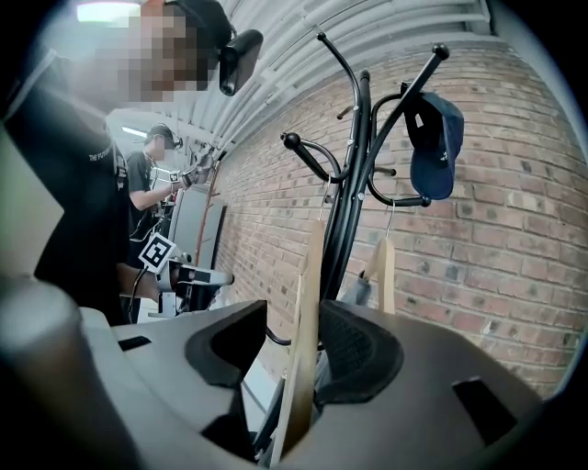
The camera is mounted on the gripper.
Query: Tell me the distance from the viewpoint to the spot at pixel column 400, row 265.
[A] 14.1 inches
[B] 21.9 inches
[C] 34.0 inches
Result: A
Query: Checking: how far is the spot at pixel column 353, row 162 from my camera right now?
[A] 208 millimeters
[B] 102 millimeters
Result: A
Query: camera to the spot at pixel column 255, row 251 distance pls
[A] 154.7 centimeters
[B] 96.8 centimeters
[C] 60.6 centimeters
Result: B
